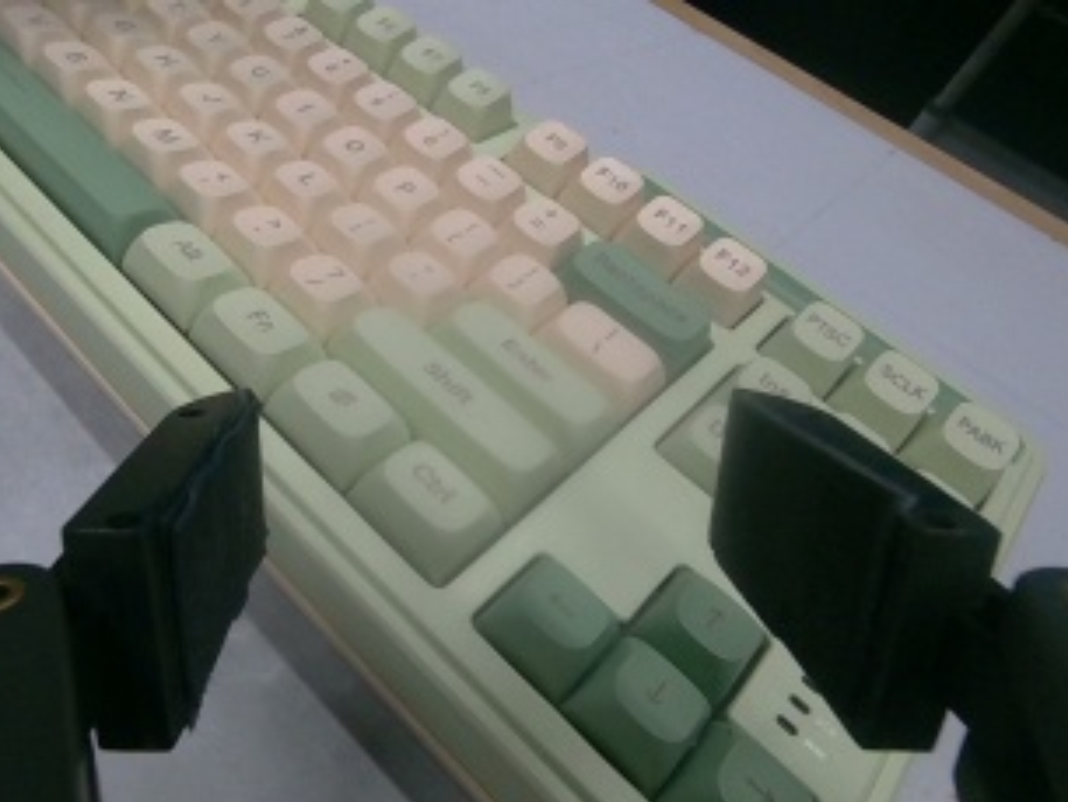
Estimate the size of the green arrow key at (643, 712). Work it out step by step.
True size ≈ 1.7 cm
Edges: (604, 752), (681, 675)
Size in pixels = √((681 − 604)² + (752 − 675)²) = 109 px
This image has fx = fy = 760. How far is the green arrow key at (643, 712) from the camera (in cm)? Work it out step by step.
Distance = focal length × true size ÷ size in pixels = 760 × 1.7 ÷ 109 = 11.9 cm
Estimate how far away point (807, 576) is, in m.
0.083
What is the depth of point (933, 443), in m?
0.164
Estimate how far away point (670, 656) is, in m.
0.124
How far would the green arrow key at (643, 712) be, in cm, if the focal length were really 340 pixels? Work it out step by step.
Distance = focal length × true size ÷ size in pixels = 340 × 1.7 ÷ 109 = 5.3 cm
